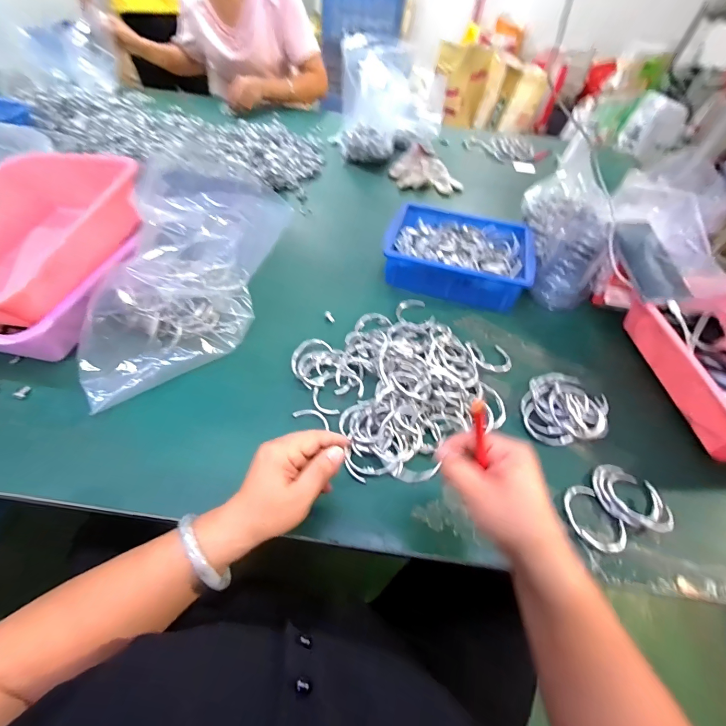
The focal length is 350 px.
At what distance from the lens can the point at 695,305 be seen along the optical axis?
19.60 inches

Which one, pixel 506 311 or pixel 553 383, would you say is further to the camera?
pixel 506 311

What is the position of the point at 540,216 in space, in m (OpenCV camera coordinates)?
(0.324, -0.267, 0.637)

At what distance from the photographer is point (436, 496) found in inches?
15.69

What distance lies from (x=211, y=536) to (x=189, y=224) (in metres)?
0.306

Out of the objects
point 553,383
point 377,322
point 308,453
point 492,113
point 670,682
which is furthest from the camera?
point 492,113

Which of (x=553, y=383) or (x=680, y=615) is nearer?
(x=553, y=383)

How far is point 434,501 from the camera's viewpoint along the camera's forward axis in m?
0.396

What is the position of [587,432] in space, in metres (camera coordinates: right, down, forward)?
(0.282, 0.088, 0.440)

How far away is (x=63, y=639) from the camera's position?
0.805 ft

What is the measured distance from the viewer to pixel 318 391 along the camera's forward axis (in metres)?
0.474

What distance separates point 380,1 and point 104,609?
289.9cm

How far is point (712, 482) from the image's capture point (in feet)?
1.484

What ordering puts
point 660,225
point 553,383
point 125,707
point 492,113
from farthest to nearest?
point 492,113 → point 660,225 → point 553,383 → point 125,707

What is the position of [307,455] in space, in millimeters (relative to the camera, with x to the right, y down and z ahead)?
(-50, 83, 315)

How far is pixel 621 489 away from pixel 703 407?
146 mm

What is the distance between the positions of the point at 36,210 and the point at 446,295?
660 millimetres

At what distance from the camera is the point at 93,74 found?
1018 millimetres

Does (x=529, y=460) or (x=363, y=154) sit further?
(x=363, y=154)

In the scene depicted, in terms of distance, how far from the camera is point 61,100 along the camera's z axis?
2.961 feet

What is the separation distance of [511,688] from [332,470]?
372 millimetres

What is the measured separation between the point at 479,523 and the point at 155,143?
98.7cm

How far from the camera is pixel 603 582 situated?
357mm
